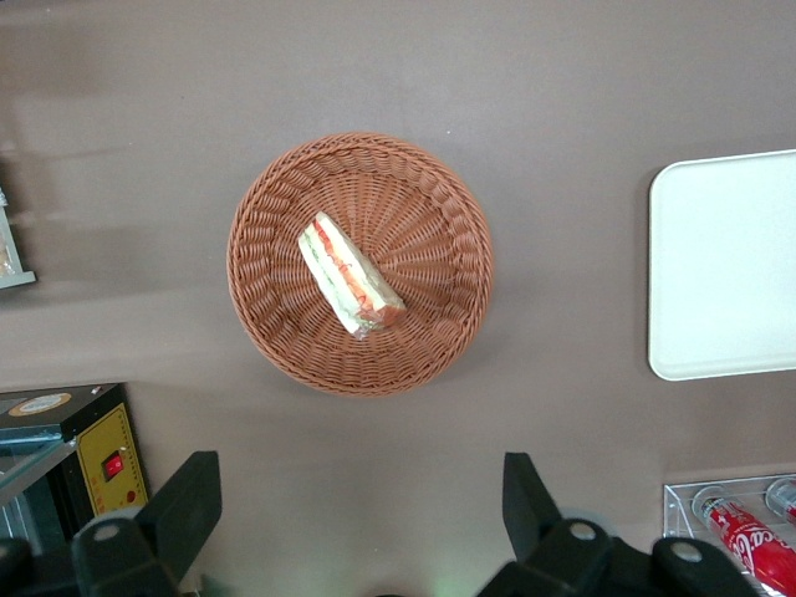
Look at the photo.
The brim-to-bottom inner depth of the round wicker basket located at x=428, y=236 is 4.5 centimetres.
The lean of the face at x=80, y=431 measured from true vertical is 2°.
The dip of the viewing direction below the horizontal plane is 77°.
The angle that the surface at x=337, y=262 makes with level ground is 40°.
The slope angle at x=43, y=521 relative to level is 8°.
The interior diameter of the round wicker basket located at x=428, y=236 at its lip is 27.7 centimetres.
